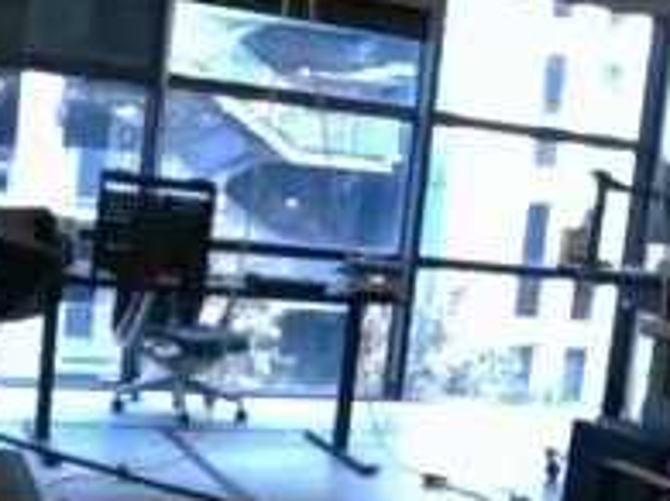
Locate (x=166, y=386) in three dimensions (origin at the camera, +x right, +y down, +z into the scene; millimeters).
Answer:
(-616, 495, 3997)

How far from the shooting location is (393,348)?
14.821ft

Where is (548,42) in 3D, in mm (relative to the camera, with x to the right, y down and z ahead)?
(861, -843, 4727)

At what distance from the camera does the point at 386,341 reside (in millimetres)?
4532

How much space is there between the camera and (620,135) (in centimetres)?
478.9

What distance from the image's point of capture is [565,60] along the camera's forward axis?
15.555 feet

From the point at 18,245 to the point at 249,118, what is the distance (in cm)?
389.7

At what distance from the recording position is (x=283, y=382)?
426.4 cm

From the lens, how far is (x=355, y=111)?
14.905ft

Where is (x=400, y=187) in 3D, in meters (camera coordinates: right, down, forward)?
(0.253, -0.249, 4.579)

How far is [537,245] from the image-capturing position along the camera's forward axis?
469.3cm

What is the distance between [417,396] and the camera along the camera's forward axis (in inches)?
178.34

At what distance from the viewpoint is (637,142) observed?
480.3 centimetres
